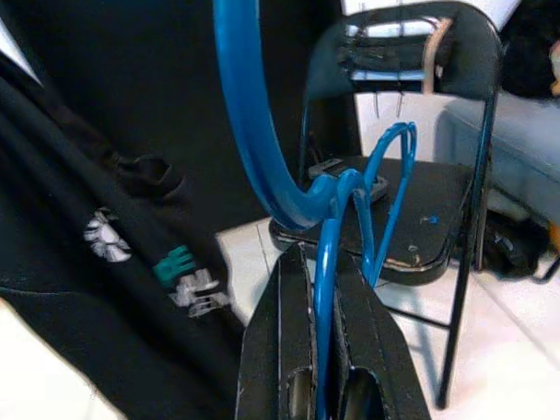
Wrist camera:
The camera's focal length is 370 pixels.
**Need depth of point column 495, row 261 from the camera.**
958 mm

**Distance of point column 297, row 401 from the lens?**
65 mm

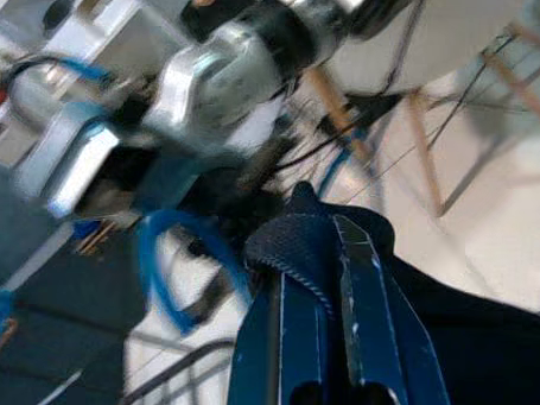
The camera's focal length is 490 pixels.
**Need depth of point column 252, row 362 from the camera.**
69 mm

**Distance of point column 370, row 314 from the lens?**
72 mm

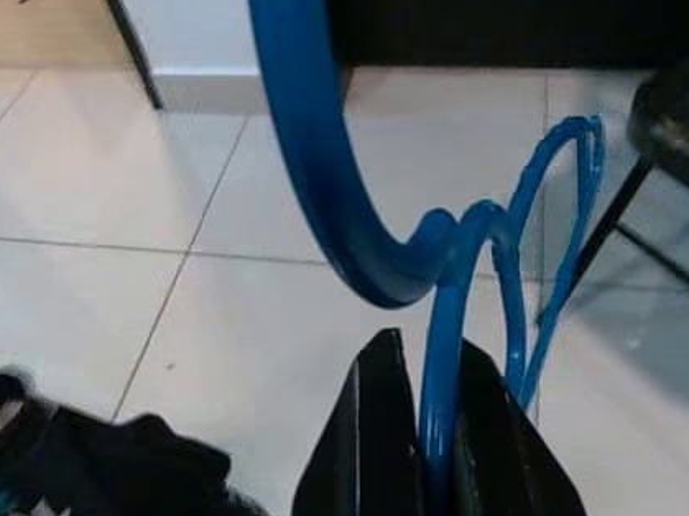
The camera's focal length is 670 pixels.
**Need depth of point column 472, row 480 from the camera.**
70 mm

**Distance of point column 165, row 127 from the lens?**
1091 mm

